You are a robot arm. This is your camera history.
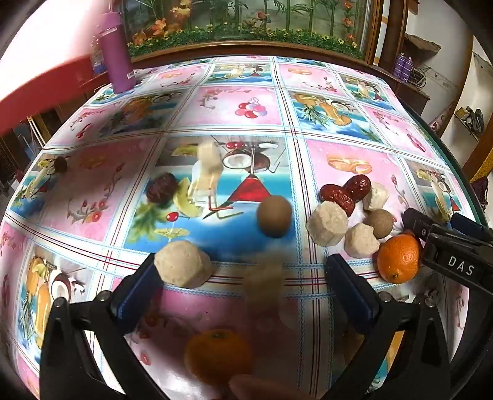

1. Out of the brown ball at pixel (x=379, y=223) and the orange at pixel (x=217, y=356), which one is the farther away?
brown ball
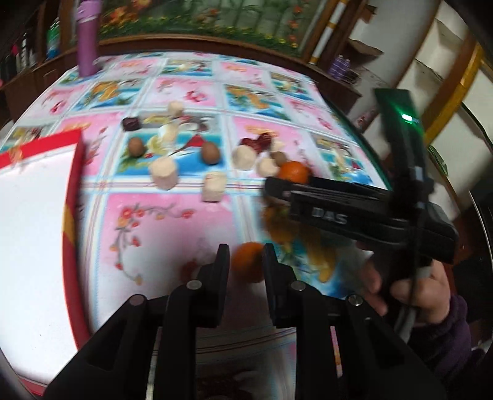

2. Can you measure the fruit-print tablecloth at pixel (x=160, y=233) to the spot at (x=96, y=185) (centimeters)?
9.0
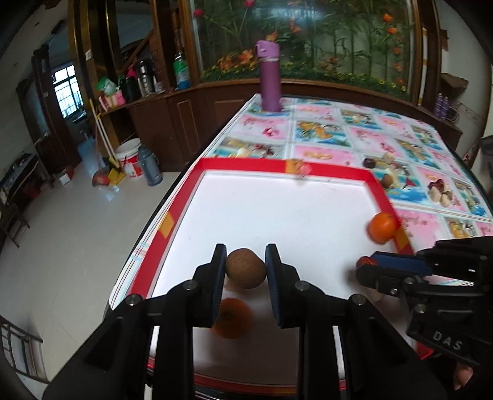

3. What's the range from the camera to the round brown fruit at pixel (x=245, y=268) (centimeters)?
10.3
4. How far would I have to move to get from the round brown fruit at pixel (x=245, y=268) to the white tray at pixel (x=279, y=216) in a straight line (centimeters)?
12.2
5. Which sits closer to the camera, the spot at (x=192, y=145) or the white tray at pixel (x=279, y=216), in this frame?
white tray at pixel (x=279, y=216)
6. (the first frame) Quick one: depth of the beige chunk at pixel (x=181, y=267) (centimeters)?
8.5
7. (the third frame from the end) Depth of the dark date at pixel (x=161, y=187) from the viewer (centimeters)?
14.6
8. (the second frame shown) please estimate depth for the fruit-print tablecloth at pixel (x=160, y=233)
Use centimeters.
14.6
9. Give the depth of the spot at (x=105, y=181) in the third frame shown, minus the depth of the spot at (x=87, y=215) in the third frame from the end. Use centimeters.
150.7
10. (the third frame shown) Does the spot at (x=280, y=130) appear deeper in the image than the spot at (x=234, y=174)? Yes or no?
yes
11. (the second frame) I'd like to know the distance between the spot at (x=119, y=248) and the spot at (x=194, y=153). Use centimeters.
13.1
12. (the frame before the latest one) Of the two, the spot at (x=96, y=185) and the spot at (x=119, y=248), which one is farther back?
spot at (x=96, y=185)
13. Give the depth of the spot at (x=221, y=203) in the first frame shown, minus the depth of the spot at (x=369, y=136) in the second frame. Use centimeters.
-98.7
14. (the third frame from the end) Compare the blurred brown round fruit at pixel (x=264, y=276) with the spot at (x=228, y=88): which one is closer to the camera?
blurred brown round fruit at pixel (x=264, y=276)
